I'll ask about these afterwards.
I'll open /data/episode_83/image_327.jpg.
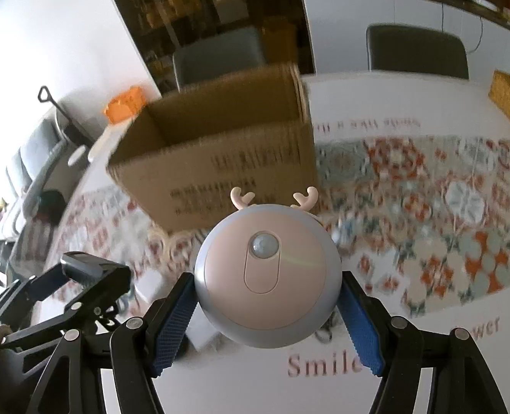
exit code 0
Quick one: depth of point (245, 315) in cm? 8.9 cm, roughly.
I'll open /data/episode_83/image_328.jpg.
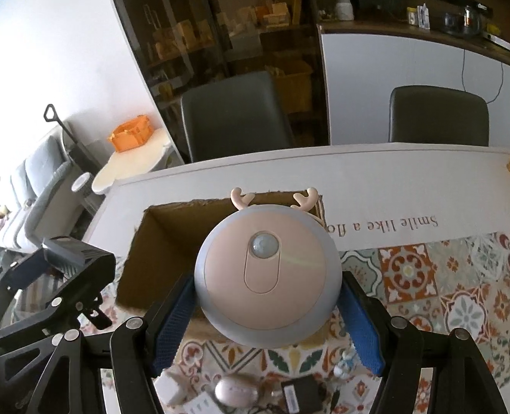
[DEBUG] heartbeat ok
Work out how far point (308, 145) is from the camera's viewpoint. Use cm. Somewhere near 127.4 cm.
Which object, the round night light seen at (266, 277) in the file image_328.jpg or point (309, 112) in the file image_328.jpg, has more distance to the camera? That would be point (309, 112) in the file image_328.jpg.
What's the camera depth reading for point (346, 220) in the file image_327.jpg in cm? Maybe 27.2 cm.
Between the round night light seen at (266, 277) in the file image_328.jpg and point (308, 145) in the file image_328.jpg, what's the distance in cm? I get 127.2 cm.
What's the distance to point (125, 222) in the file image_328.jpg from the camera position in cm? It's about 55.5 cm away.
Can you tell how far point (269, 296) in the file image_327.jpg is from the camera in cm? About 8.9 cm from the camera.
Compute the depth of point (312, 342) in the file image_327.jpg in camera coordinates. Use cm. Somewhere near 21.6 cm.
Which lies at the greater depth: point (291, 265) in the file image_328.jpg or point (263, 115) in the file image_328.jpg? Point (263, 115) in the file image_328.jpg, I'd say.
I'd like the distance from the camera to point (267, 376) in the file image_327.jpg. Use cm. Its depth is about 20.5 cm.
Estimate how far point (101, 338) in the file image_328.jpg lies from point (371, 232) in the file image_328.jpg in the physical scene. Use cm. Best guess: 40.6 cm.
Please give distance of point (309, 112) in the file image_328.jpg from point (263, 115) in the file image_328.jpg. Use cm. roughly 40.9 cm
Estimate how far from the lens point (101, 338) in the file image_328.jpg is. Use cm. About 6.7 cm.
